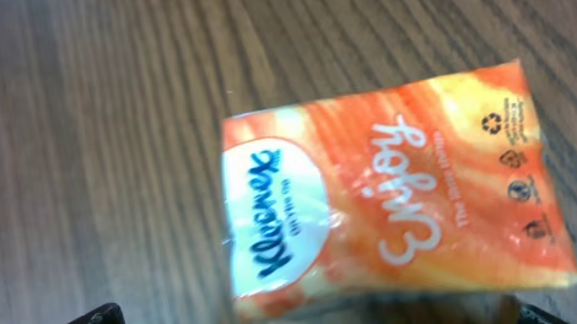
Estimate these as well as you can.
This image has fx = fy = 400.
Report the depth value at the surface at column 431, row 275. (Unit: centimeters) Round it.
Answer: about 8cm
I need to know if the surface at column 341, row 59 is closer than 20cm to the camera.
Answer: yes
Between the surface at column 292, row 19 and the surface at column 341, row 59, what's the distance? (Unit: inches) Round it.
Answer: about 1in
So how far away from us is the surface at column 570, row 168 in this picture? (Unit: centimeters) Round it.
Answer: about 10cm
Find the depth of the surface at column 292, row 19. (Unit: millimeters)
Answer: about 139mm
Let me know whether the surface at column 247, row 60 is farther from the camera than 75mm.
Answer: yes
